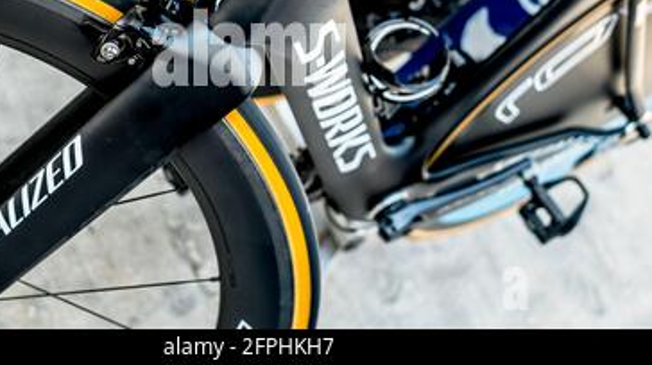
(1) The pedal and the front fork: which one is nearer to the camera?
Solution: front fork
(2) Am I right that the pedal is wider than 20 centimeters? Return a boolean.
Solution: false
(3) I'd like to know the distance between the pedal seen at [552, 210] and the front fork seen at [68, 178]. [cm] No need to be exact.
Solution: 56
